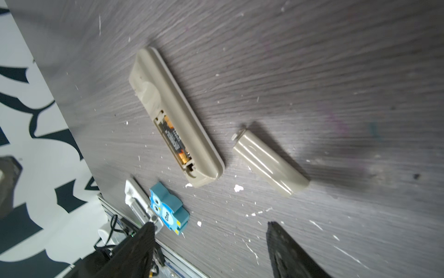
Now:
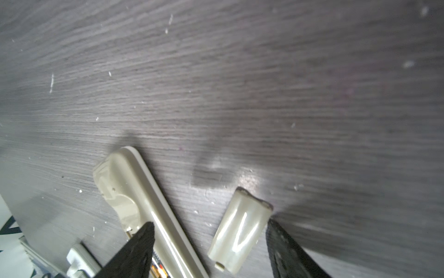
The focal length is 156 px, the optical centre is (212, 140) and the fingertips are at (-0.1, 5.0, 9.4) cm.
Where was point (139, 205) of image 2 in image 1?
[159, 89]
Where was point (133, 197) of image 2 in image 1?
[154, 82]
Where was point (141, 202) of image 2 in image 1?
[161, 87]
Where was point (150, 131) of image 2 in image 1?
[164, 26]
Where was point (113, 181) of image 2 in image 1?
[140, 70]
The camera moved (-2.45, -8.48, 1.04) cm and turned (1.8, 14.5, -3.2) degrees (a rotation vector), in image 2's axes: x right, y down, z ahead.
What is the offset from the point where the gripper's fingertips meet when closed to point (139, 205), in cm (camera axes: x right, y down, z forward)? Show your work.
Same point in image 1: (159, 89)
Lens distortion: small
Corrected for the turn = (159, 89) rotated by (-1.8, -14.5, 3.2) degrees = (114, 84)
Disparity in y = 84 − 205 = -121 px
Pixels from centre = 84 − 140 = -56 px
Depth = (focal length × move down − pixels from centre × move ahead) / disparity = (156 × (-8.48) − (-56) × 1.04) / (-121) = (-1322.88 − (-58.24)) / (-121) = -1264.64 / (-121) = 10.5 cm
Right of the camera ≈ -4.8 cm
Down from the camera ≈ 4.0 cm
From the fingertips = (right, down, depth) − fingertips = (-4.8, 4.0, 10.5) − (-0.1, 5.0, 9.4) = (-4.7, -1.0, 1.1) cm
If I closed now, would that point be between the fingertips? maybe
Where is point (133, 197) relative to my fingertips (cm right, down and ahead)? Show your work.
Same point in image 1: (154, 82)
Lens distortion: small
Corrected for the turn = (154, 82) rotated by (-1.8, -14.5, 3.2) degrees = (108, 75)
Disparity in y = 75 − 197 = -122 px
Pixels from centre = 75 − 140 = -65 px
Depth = (focal length × move down − pixels from centre × move ahead) / disparity = (156 × (-8.48) − (-65) × 1.04) / (-122) = (-1322.88 − (-67.6)) / (-122) = -1255.28 / (-122) = 10.3 cm
Right of the camera ≈ -5.2 cm
Down from the camera ≈ 3.5 cm
From the fingertips = (right, down, depth) − fingertips = (-5.2, 3.5, 10.3) − (-0.1, 5.0, 9.4) = (-5.1, -1.5, 0.9) cm
If I closed now, would that point be between the fingertips? maybe
